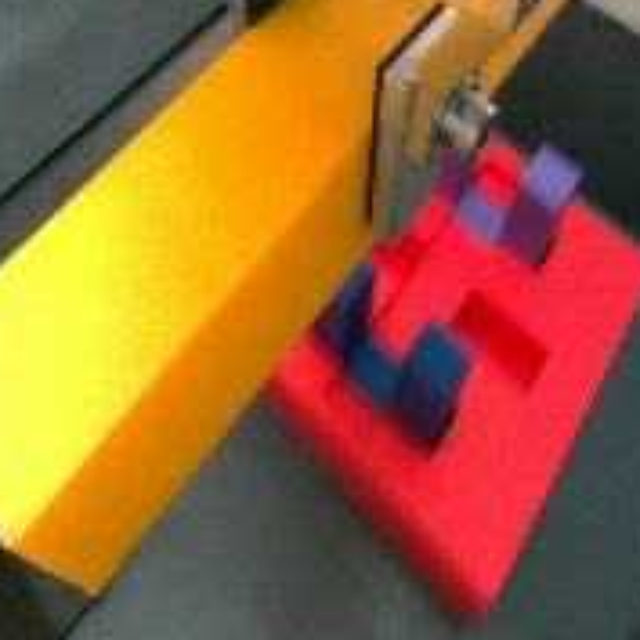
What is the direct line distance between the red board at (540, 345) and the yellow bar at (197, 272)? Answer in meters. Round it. ~0.32 meters
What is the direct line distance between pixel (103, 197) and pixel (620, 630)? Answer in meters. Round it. ~0.39 meters
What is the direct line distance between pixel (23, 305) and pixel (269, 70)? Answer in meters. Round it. ~0.07 meters
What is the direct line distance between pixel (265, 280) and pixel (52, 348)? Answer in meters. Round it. ~0.05 meters
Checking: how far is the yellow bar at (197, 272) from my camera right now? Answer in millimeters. 123 millimeters or so.
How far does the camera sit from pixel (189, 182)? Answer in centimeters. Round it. 13 centimeters, roughly.
